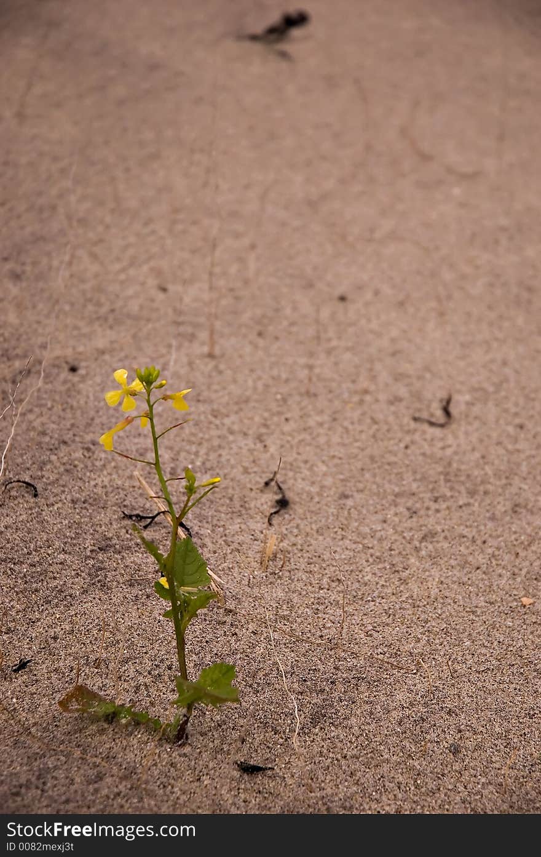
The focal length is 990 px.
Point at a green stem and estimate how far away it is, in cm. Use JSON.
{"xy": [172, 547], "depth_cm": 43.9}
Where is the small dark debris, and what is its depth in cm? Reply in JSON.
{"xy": [152, 518], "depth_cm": 57.5}
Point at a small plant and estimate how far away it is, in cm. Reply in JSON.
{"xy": [169, 564], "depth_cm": 44.2}
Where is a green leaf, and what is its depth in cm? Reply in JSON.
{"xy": [104, 708], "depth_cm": 47.7}
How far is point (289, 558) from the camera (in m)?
0.57
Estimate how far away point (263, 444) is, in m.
0.63
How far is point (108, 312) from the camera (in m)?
0.70
